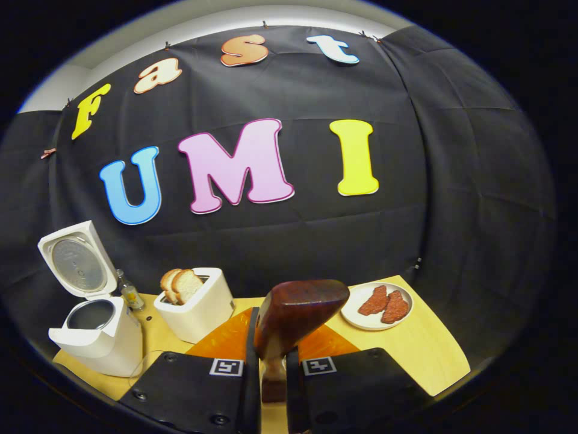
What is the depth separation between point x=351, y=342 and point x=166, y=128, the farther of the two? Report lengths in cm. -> 19.7
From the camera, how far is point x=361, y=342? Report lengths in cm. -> 32.9
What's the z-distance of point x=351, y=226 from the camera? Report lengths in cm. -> 66.8
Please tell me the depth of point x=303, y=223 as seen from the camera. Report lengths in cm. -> 65.0
